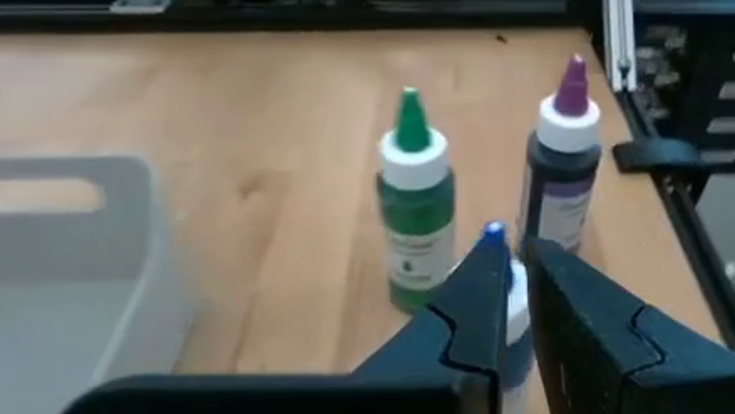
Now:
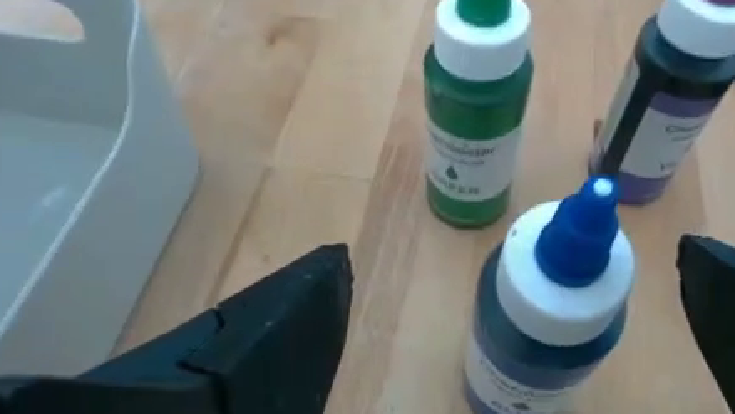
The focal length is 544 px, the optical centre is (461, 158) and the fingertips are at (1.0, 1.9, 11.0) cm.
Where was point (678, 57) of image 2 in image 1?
[555, 155]
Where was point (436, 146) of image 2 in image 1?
[392, 247]
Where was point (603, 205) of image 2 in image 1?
[496, 239]
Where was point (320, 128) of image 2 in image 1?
[295, 255]
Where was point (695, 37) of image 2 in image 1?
[562, 140]
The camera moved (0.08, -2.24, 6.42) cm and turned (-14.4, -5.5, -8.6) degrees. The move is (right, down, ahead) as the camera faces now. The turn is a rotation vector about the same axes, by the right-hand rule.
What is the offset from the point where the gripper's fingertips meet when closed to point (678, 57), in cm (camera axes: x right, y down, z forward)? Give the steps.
In image 1: (555, 155)
Lens distortion: small
Corrected for the turn = (555, 155) rotated by (14.4, 5.5, 8.6) degrees = (624, 33)
Disparity in x = 624 - 678 = -54 px
Pixels from centre = 624 - 461 = 163 px
Depth = (focal length * move right - pixels from centre * move ahead) / disparity = (544 * 0.08 - 163 * 6.42) / (-54) = (43.52 - 1046.46) / (-54) = -1002.94 / (-54) = 18.6 cm
Right of the camera = (x - centre x) * depth / focal length = (678 - 461) * 18.6 / 544 = 7.4 cm
Down from the camera = (y - centre y) * depth / focal length = (57 - 158) * 18.6 / 544 = -3.5 cm
From the fingertips = (right, down, depth) - fingertips = (7.4, -3.5, 18.6) - (1.0, 1.9, 11.0) = (6.4, -5.4, 7.6) cm
Between the fingers? no
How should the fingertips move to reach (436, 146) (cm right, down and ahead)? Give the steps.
In image 1: (392, 247)
Lens distortion: small
Corrected for the turn = (392, 247) rotated by (14.4, 5.5, 8.6) degrees = (443, 102)
Disparity in y = 102 - 146 = -44 px
Pixels from centre = 102 - 158 = -56 px
Depth = (focal length * move down - pixels from centre * move ahead) / disparity = (544 * (-2.24) - (-56) * 6.42) / (-44) = (-1218.56 - (-359.52)) / (-44) = -859.04 / (-44) = 19.5 cm
Right of the camera = (x - centre x) * depth / focal length = (436 - 461) * 19.5 / 544 = -0.9 cm
Down from the camera = (y - centre y) * depth / focal length = (146 - 158) * 19.5 / 544 = -0.4 cm
From the fingertips = (right, down, depth) - fingertips = (-0.9, -0.4, 19.5) - (1.0, 1.9, 11.0) = (-1.9, -2.3, 8.5) cm
Between the fingers? no
